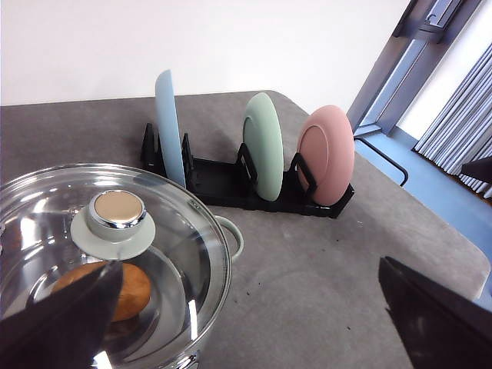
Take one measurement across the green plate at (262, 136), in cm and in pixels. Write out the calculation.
Real size ≈ 19.1 cm
Edges: (255, 96), (272, 200)
Size in pixels = √((272 − 255)² + (200 − 96)²) = 105 px
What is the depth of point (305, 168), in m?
0.706
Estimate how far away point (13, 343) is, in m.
0.078
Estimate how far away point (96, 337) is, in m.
0.101
